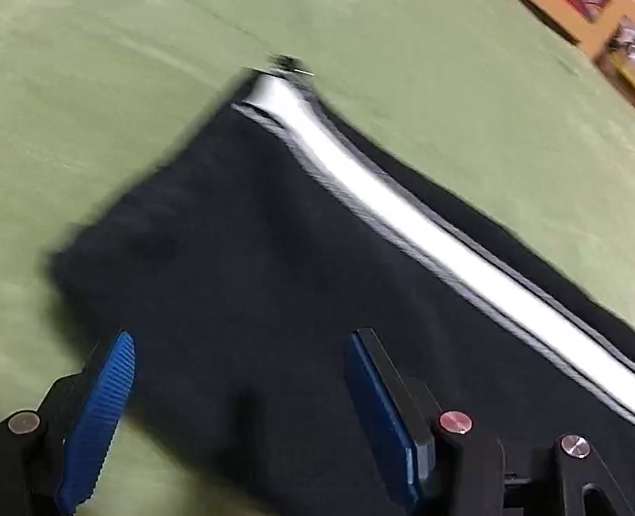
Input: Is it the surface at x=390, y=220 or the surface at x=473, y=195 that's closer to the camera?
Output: the surface at x=390, y=220
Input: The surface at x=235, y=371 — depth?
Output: 17.5 cm
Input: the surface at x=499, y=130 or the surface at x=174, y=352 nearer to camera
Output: the surface at x=174, y=352
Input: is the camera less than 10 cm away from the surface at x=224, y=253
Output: nope
